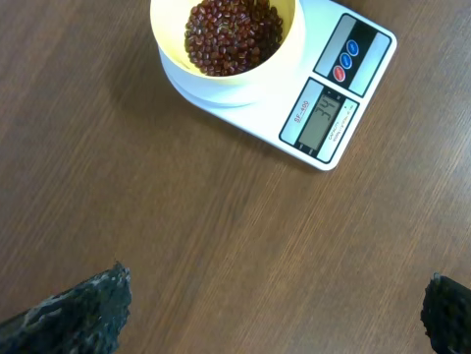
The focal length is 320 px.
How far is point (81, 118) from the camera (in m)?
0.34
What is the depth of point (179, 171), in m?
0.33
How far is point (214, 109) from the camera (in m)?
0.31
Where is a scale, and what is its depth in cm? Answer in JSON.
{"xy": [304, 114], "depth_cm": 30.6}
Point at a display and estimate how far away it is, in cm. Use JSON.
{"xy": [324, 113], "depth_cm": 30.7}
